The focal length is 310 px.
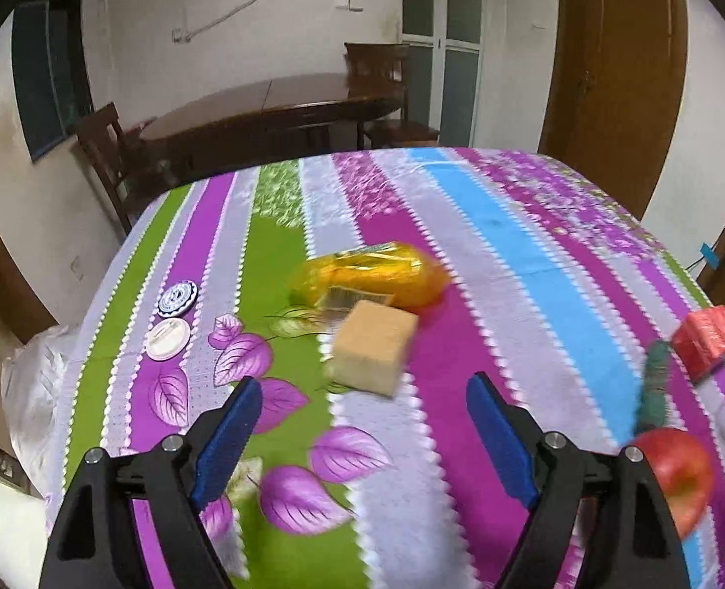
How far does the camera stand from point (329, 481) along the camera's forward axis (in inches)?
5.39

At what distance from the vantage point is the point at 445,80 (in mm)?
1817

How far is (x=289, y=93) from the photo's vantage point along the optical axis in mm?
906

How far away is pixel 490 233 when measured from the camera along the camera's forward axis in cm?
28.6

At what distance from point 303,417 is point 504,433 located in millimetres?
118

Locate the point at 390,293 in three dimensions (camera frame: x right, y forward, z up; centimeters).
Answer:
(1.8, 20.0, 0.1)

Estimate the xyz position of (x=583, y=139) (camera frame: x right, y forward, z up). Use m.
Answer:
(1.459, 1.442, 1.041)

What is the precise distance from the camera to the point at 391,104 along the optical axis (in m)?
0.87

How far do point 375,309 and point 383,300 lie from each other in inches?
0.88

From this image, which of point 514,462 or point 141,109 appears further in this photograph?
point 141,109

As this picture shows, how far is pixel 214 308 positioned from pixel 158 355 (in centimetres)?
5.9

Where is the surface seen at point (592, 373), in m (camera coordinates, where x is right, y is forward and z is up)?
(0.167, 0.171, -0.056)

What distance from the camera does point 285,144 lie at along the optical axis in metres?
0.89

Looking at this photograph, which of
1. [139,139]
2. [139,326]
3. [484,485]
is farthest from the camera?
[139,139]

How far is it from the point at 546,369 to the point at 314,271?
0.17 metres

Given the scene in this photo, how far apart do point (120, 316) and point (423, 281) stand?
26.7 cm

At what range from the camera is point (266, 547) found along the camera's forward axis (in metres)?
0.11

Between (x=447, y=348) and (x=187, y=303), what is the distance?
20.5 centimetres

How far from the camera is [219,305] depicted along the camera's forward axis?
0.23 meters

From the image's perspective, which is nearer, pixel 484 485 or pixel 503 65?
pixel 484 485

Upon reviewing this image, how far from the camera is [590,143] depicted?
139.4cm

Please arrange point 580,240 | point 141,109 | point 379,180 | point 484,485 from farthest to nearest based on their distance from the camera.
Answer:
point 141,109 > point 379,180 > point 580,240 > point 484,485

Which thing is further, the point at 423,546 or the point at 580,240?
the point at 580,240
